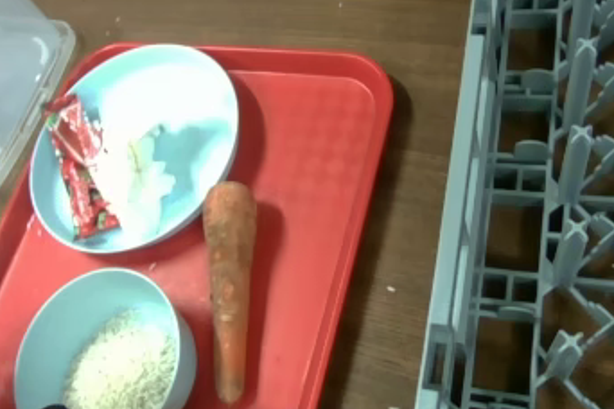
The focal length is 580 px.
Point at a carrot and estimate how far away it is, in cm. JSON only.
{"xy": [228, 205], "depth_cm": 38.9}
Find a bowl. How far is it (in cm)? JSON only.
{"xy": [110, 293], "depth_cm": 39.0}
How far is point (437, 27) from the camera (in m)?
0.446
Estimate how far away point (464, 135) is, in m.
0.293
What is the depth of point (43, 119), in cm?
51.9
